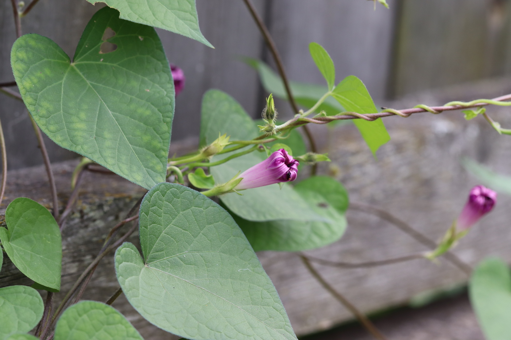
estimated width of the flower tube at (269, 171) = 11mm
est. length of the leaf midrib at (114, 120) = 59mm
the large green leaf at (103, 96) width (real) = 80mm
